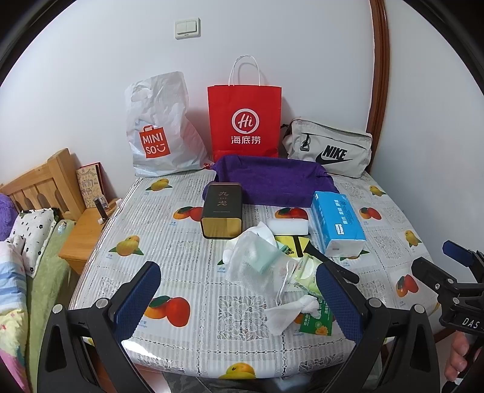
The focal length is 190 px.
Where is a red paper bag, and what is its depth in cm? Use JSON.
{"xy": [244, 121], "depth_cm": 53.6}
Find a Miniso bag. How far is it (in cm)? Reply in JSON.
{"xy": [157, 130], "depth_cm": 45.0}
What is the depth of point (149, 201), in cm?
48.1
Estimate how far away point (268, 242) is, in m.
0.316
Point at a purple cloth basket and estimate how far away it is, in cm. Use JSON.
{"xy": [272, 178], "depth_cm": 56.3}
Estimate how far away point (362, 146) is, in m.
0.548
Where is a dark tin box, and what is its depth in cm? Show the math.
Pixel: (222, 209)
Endpoints: (202, 210), (242, 211)
Size in the image = √((242 − 202)² + (211 − 210)²) = 40 px
Real size ≈ 7.8 cm
Depth = focal length × real size / size in the image = 190 × 7.8 / 40 = 37.0 cm
